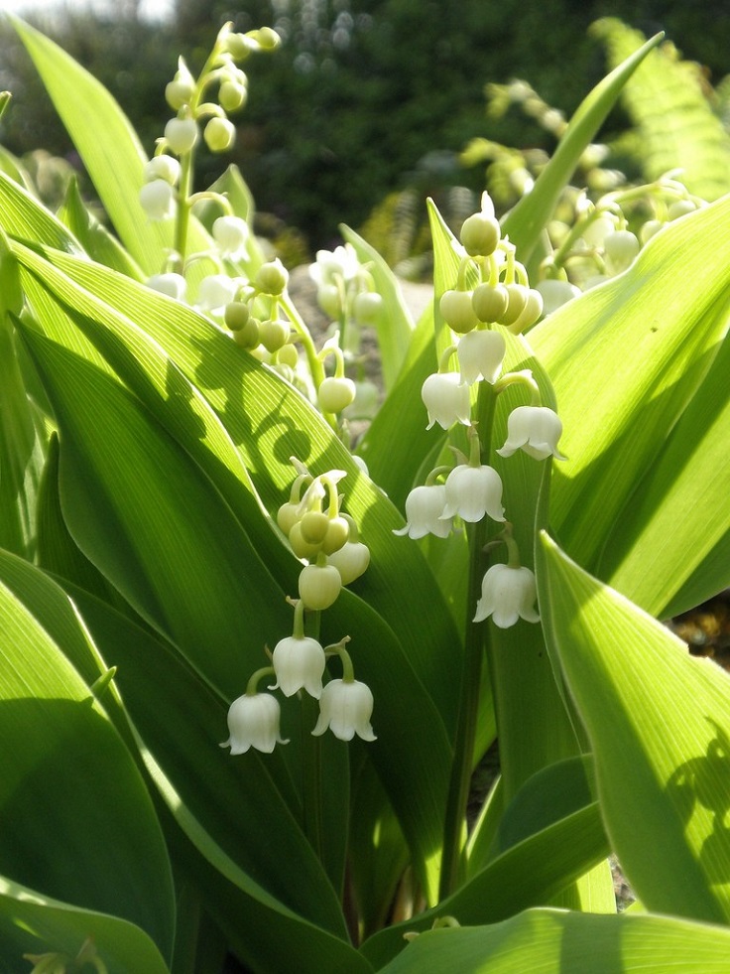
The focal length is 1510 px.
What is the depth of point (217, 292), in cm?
25.1
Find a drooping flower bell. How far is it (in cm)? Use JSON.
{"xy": [507, 596], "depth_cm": 19.2}
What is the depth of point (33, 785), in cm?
18.7
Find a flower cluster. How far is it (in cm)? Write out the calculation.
Pixel: (451, 405)
Opposite edges: (481, 620), (487, 197)
Apparent size = sqrt((487 - 481)^2 + (620 - 197)^2) = 423 px
True size: about 5.3 cm
Depth = focal length * true size / apparent size = 1510 * 5.3 / 423 = 18.9 cm
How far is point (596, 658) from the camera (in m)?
0.170
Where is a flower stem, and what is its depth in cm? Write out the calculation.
Pixel: (467, 684)
Opposite edges: (443, 899), (487, 386)
Apparent size = sqrt((487 - 443)^2 + (899 - 386)^2) = 515 px
True size: about 6.9 cm
Depth = focal length * true size / apparent size = 1510 * 6.9 / 515 = 20.2 cm
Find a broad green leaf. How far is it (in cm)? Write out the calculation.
Pixel: (267, 447)
Opposite edges: (19, 248), (435, 864)
Apparent size = sqrt((435 - 19)^2 + (864 - 248)^2) = 743 px
True size: about 10.3 cm
Depth = focal length * true size / apparent size = 1510 * 10.3 / 743 = 20.9 cm
